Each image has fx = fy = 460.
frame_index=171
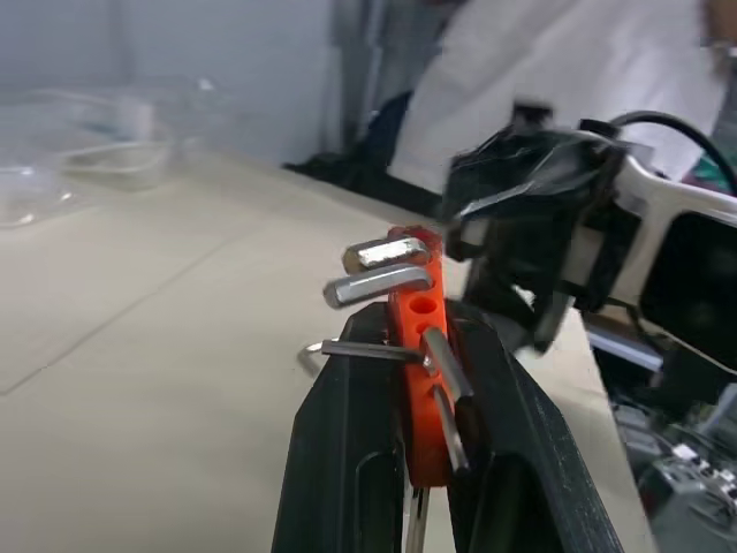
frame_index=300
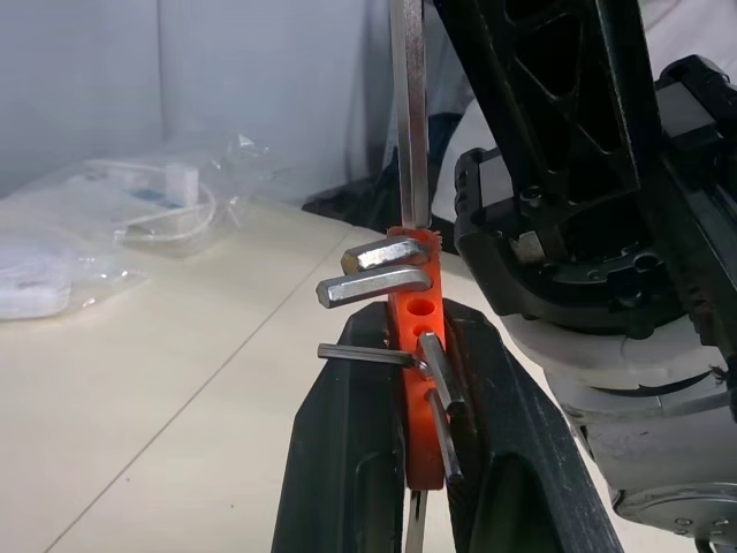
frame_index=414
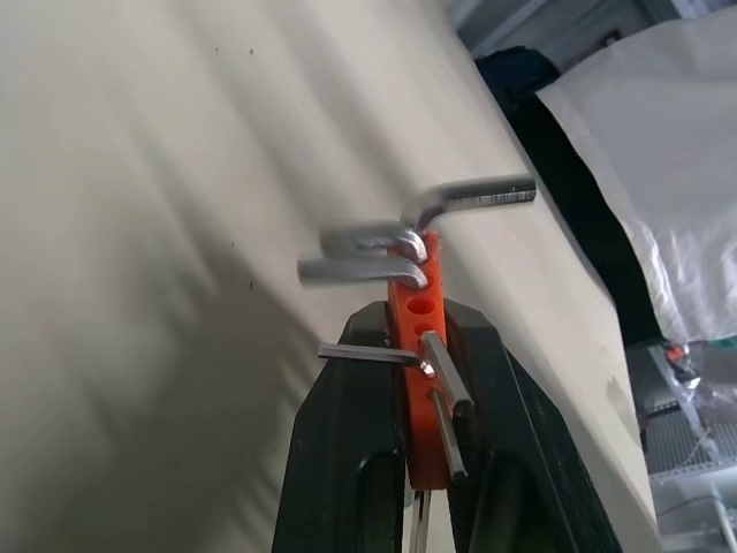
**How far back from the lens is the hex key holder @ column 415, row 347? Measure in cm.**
7.5 cm

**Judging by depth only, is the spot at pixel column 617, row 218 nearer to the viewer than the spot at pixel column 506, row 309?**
no

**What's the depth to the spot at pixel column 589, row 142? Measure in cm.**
53.6 cm

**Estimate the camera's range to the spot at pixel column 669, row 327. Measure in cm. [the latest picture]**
53.3 cm

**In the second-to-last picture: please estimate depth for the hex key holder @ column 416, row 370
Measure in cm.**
7.2 cm

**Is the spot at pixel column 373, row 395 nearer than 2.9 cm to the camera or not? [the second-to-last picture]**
no

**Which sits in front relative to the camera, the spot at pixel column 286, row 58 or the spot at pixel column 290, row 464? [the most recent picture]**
the spot at pixel column 290, row 464

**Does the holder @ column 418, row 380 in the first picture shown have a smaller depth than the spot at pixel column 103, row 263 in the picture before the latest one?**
yes

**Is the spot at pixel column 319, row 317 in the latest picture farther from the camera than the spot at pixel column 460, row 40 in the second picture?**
yes

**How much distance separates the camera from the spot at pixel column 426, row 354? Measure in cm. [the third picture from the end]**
7.2 cm

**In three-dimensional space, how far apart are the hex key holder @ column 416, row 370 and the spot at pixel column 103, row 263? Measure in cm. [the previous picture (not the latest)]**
42.3 cm

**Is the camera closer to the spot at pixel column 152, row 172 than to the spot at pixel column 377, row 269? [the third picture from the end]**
no

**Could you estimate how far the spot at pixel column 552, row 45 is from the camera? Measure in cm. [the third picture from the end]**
56.1 cm

